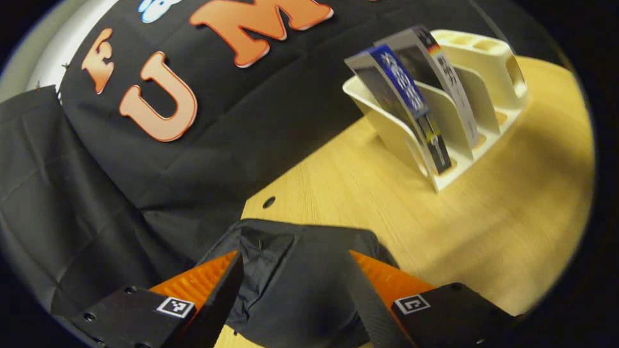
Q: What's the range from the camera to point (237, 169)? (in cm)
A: roughly 73.9 cm
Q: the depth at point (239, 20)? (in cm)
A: roughly 42.7 cm
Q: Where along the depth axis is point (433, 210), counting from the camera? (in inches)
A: roughly 10.7 in
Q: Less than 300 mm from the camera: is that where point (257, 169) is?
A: no
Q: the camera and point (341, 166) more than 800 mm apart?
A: no
